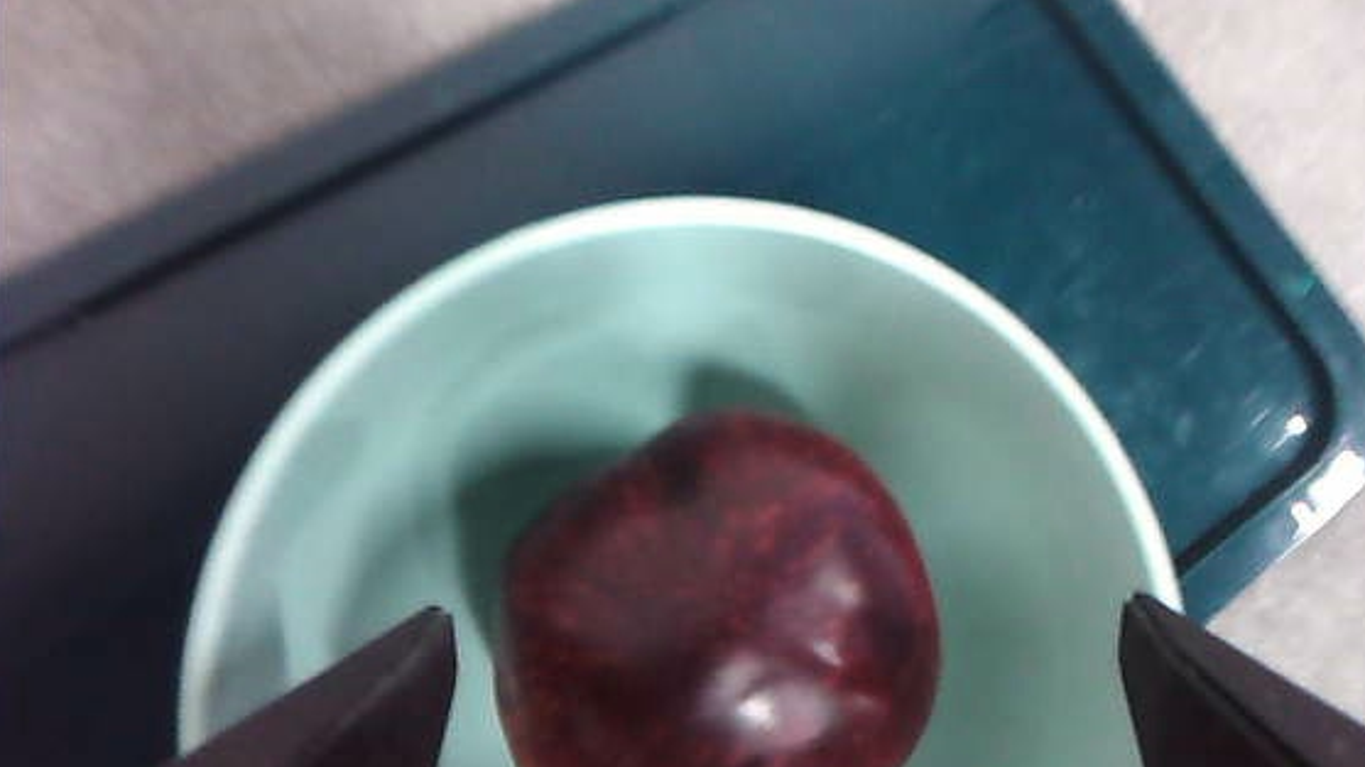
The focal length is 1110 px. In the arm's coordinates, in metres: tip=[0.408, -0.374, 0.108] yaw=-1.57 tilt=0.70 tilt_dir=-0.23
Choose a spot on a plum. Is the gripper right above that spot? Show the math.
Plum: at (719, 643)
Where the gripper would land: (778, 642)
Offset right in the image ≈ -0.007 m
Offset up in the image ≈ 0.000 m
Image right, in the arm's axes = (cos(yaw), sin(yaw)) = (cos(-1.57), sin(-1.57)) = (0.001, -1.000)
Image up, in the arm's axes = (-sin(yaw), cos(yaw)) = (1.000, 0.001)
Move = offset right × image right + offset up × image up = -0.007 × (0.001, -1.000) + 0.000 × (1.000, 0.001) = (0.000, 0.007) m
New position = tip + move = (0.408, -0.374) + (0.000, 0.007) = (0.408, -0.367) m
Distance to move = √(0.000² + 0.007²) = 0.007 m
Lined up (within 0.02 m)? 0.007 < 0.02, so yes
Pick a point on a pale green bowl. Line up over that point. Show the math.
Pale green bowl: at (1020, 486)
Where the gripper would land: (778, 642)
Offset right in the image ≈ 0.039 m
Offset up in the image ≈ 0.024 m
Image right, in the arm's axes = (cos(yaw), sin(yaw)) = (cos(-1.57), sin(-1.57)) = (0.001, -1.000)
Image up, in the arm's axes = (-sin(yaw), cos(yaw)) = (1.000, 0.001)
Move = offset right × image right + offset up × image up = 0.039 × (0.001, -1.000) + 0.024 × (1.000, 0.001) = (0.024, -0.039) m
New position = tip + move = (0.408, -0.374) + (0.024, -0.039) = (0.432, -0.413) m
Distance to move = √(0.024² + (-0.039)²) = 0.046 m
Lined up already (within 0.02 m)? 0.046 ≥ 0.02, so no
